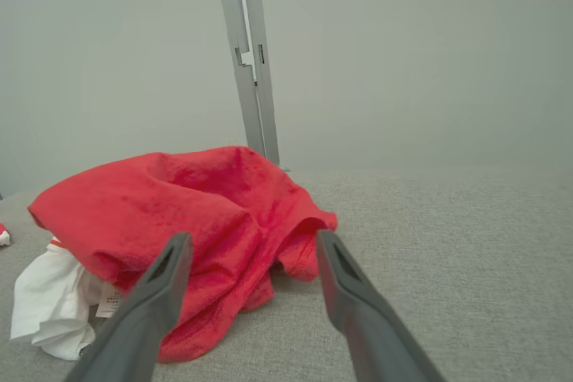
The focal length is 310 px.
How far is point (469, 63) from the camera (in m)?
0.530
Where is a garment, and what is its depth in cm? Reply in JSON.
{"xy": [166, 205], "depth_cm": 21.1}
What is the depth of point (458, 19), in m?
0.500
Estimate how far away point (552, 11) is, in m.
0.458
